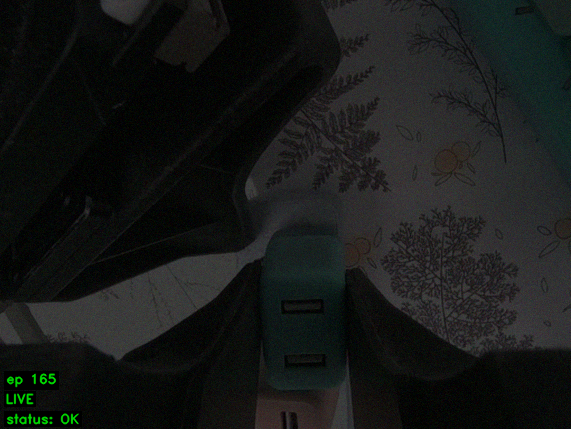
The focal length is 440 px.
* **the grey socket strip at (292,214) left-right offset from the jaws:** left 6 mm
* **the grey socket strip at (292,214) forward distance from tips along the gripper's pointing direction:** 31 mm
